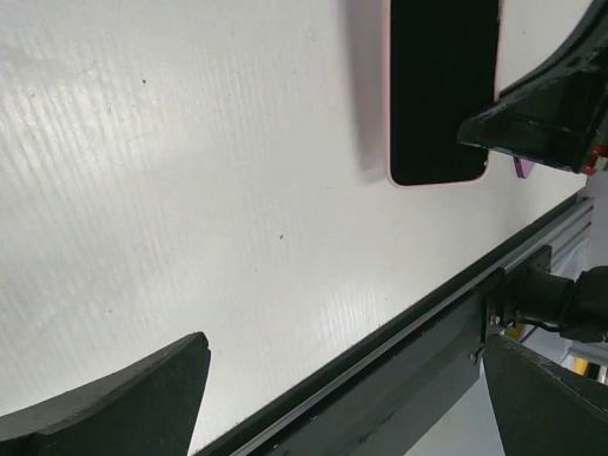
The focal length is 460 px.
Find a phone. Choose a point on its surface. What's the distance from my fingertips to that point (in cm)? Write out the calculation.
Where the fingertips would meet: at (345, 343), depth ~ 14.9 cm
Phone: at (440, 41), depth ~ 28.7 cm
Forward = object depth - fingertip depth = 28.7 - 14.9 = 13.8 cm
Right of the fingertips ~ 5.8 cm
Down from the fingertips ~ -17.2 cm
Distance = sqrt(forward**2 + right**2 + down**2) = sqrt(13.8**2 + 5.8**2 + (-17.2)**2) = 22.8 cm
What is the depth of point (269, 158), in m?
0.273
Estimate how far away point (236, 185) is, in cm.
26.0
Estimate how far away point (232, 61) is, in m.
0.240
